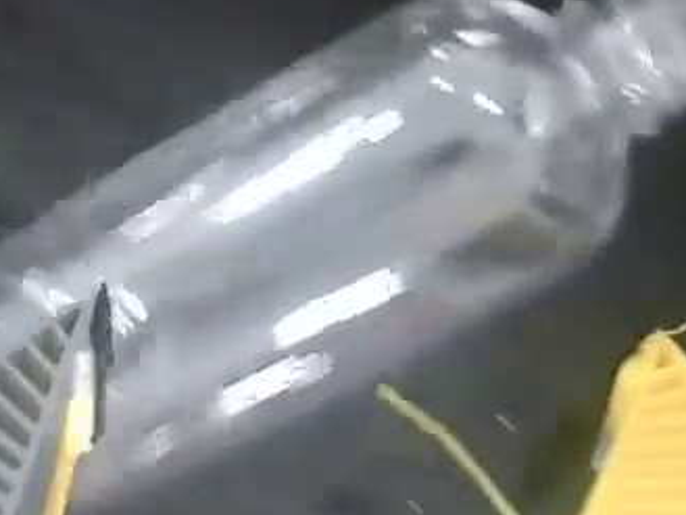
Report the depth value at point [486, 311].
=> 17 cm
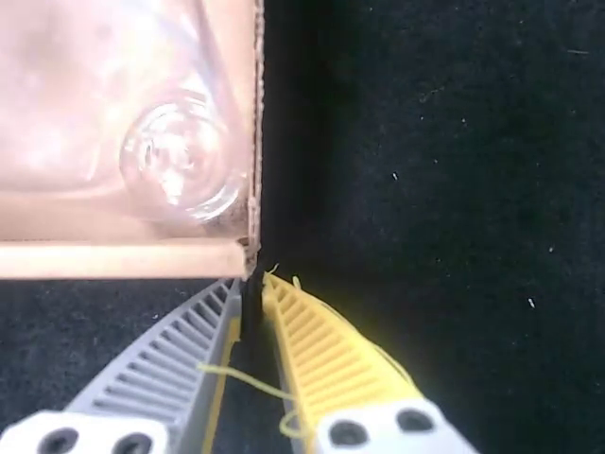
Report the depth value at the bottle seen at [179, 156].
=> 14 cm
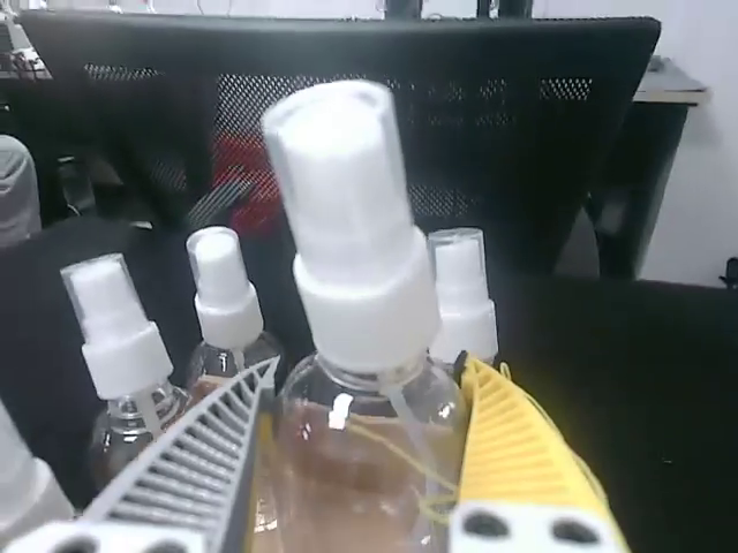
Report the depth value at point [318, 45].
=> 34 cm
